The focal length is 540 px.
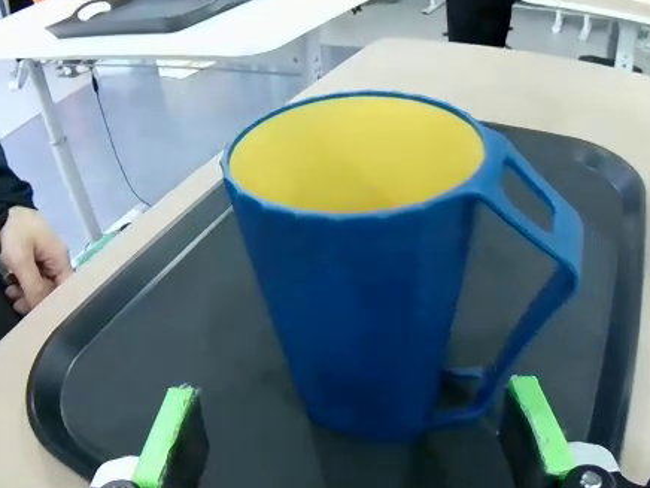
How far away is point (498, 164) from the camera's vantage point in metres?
0.144

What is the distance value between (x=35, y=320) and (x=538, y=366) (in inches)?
10.99

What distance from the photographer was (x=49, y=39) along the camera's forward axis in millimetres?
930

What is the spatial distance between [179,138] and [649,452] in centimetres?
252.7

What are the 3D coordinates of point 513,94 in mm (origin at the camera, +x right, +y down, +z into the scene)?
(173, -138, 464)

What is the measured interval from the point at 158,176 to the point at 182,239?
200.6cm

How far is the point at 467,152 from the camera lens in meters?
0.160

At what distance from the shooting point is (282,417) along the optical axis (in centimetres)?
22.2

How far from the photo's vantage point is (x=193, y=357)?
25.4cm

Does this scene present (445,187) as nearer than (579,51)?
Yes

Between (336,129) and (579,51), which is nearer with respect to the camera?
(336,129)

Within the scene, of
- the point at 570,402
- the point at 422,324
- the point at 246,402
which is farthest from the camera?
the point at 246,402

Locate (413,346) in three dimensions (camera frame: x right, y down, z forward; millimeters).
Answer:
(28, 32, 166)

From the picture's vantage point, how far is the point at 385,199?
0.639ft

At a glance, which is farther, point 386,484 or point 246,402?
point 246,402

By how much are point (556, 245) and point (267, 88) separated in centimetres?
287.8

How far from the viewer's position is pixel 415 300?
5.97 inches

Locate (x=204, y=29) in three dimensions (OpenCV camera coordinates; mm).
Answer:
(-188, -331, 779)

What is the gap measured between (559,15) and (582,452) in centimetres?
422.9

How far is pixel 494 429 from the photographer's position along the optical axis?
205mm

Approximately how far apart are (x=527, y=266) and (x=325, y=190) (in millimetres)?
142

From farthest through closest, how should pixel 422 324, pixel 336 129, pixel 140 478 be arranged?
pixel 336 129 → pixel 422 324 → pixel 140 478

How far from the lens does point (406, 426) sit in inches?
7.82
